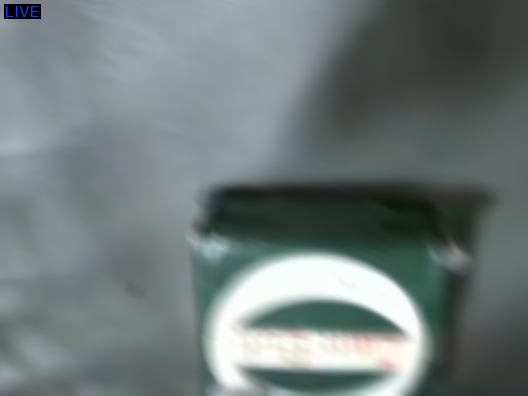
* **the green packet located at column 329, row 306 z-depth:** 0.169 m.
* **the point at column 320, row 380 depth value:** 0.179 m.
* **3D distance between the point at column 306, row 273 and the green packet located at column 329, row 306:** 0.011 m.
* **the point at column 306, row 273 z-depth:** 0.165 m.
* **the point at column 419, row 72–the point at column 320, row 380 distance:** 0.085 m.
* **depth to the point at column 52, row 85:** 0.172 m.
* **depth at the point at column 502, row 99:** 0.164 m.
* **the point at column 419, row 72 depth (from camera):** 0.163 m.
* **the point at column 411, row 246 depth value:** 0.164 m.
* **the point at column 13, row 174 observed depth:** 0.184 m.
